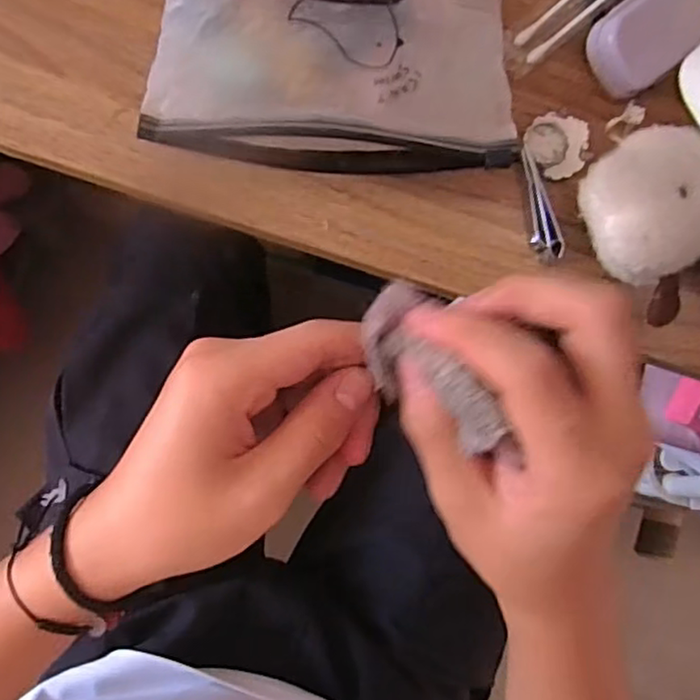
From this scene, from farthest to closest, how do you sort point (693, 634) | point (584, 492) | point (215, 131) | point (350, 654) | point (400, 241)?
point (693, 634), point (350, 654), point (400, 241), point (215, 131), point (584, 492)

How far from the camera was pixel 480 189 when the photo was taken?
1.117 ft

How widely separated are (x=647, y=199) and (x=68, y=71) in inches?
10.75

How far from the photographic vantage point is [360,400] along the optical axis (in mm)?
238

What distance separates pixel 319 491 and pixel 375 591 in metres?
0.251

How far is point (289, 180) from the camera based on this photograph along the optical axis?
32.3 centimetres

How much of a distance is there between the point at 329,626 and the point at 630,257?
1.031 feet

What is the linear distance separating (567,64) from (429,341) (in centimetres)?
21.3

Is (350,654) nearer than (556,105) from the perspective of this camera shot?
No

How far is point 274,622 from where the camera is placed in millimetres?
439

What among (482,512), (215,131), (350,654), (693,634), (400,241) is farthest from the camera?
(693,634)

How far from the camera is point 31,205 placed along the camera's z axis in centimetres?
94.3

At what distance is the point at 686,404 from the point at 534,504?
321 millimetres

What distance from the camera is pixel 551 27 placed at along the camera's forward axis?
1.140ft

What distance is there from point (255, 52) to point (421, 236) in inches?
4.41

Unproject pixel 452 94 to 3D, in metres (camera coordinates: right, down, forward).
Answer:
(0.044, -0.112, 0.308)

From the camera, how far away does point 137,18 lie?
322 millimetres

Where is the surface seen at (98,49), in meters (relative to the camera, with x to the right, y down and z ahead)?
(-0.121, -0.141, 0.316)

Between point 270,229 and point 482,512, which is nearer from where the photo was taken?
point 482,512

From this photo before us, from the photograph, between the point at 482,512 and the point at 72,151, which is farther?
the point at 72,151

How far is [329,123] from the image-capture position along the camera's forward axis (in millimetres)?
299

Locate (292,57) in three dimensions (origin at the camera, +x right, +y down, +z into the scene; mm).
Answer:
(-26, -126, 298)

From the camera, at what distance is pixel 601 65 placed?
1.126 feet
